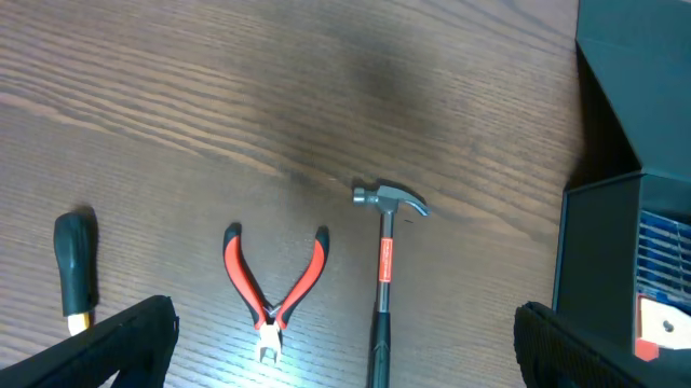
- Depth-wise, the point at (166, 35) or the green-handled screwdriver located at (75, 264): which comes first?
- The green-handled screwdriver located at (75, 264) is in front.
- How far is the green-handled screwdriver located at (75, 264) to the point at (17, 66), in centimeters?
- Close to 18.4 cm.
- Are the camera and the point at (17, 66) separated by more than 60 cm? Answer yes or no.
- No.
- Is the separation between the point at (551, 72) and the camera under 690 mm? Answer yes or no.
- Yes.
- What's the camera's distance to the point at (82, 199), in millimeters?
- Around 283 mm.
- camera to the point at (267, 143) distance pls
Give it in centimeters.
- About 30.6 cm from the camera.
